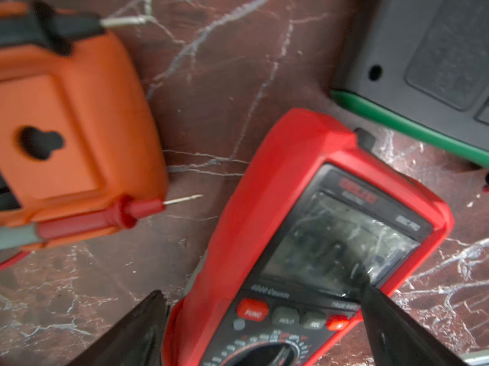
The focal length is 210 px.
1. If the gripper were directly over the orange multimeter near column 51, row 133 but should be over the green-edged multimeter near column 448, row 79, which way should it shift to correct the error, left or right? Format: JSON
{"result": "right"}
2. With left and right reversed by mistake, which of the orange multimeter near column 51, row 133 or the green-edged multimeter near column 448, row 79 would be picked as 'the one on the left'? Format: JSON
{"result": "the green-edged multimeter"}
